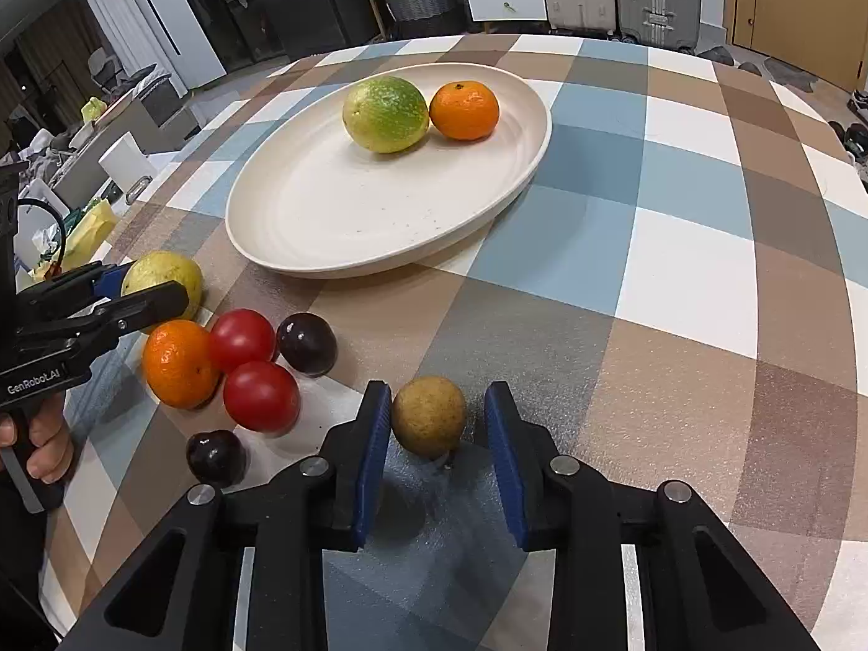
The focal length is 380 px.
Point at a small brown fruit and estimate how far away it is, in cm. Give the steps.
Pixel: (429, 414)
Endpoints: (420, 457), (437, 375)
Span in the image = sqrt((437 - 420)**2 + (457 - 375)**2) = 84 px
True span ~ 2.7 cm
Distance = focal length * true span / span in the image = 380 * 2.7 / 84 = 12.2 cm
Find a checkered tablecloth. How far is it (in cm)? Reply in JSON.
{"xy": [667, 258], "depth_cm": 14.6}
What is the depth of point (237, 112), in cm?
39.1
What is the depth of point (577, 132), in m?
0.207
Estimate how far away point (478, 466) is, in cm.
12.1
